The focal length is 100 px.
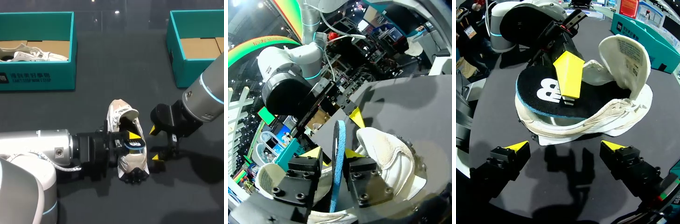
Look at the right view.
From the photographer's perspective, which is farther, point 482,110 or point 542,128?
point 482,110

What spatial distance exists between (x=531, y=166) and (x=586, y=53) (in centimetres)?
37.1

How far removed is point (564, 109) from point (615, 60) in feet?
0.297

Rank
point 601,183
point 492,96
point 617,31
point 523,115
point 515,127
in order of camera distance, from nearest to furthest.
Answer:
1. point 523,115
2. point 601,183
3. point 515,127
4. point 492,96
5. point 617,31

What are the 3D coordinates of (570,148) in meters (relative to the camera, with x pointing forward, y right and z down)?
(0.188, 0.005, 0.074)

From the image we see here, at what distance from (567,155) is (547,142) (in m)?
0.047

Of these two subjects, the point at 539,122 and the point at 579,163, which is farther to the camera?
the point at 579,163

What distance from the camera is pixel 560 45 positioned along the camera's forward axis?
0.292 feet

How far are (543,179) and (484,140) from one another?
7.42 inches

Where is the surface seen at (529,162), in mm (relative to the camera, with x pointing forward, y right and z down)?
(176, -80, 106)

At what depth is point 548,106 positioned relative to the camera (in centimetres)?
8.4

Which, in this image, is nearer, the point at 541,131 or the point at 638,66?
the point at 638,66

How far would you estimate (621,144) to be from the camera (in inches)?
7.31

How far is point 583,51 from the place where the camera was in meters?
0.309

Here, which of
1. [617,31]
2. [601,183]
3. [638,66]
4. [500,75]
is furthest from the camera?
[617,31]

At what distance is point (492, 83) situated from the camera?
0.266 meters

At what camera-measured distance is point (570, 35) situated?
103 mm

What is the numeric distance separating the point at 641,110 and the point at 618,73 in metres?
0.094

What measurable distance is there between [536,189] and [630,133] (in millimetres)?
238

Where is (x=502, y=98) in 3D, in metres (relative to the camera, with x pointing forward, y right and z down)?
(0.238, -0.188, -0.036)

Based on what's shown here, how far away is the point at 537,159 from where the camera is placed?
179mm

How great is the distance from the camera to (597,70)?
0.133 meters

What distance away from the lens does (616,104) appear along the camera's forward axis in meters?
0.106
